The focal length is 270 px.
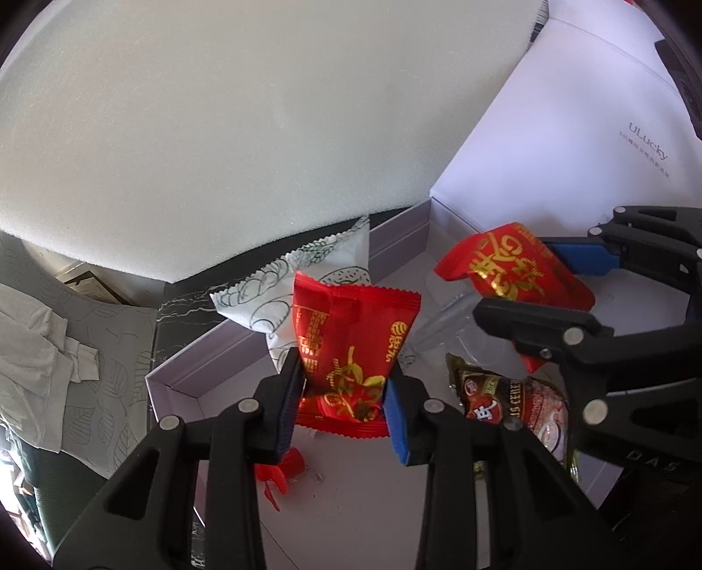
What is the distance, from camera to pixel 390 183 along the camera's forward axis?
206 millimetres

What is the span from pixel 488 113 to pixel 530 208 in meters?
0.075

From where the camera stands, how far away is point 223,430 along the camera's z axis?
0.202 ft

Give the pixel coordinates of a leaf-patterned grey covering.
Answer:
(110, 350)

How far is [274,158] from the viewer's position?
14.8 cm

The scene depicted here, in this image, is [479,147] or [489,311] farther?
[479,147]

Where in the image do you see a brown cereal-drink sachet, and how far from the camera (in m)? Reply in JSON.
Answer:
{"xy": [513, 403], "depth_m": 0.108}

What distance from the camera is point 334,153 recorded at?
16.1cm

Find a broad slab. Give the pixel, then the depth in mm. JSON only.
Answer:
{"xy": [246, 122], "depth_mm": 117}

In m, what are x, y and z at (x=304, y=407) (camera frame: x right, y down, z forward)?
(-0.016, 0.052, 0.102)

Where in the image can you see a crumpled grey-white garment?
[40, 359]

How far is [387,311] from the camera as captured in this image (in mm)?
109

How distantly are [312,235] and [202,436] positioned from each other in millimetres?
195

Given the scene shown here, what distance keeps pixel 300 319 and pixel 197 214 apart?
11.3 centimetres

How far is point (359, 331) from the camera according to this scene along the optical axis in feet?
0.345

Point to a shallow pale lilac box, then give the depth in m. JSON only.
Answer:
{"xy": [184, 377], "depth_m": 0.141}

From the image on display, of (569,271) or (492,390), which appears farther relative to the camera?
(492,390)

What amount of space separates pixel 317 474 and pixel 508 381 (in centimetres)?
12.4

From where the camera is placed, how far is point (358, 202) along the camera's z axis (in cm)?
21.7

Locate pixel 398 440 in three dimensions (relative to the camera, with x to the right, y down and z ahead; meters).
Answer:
(0.017, 0.049, 0.071)

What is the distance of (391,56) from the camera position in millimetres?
106
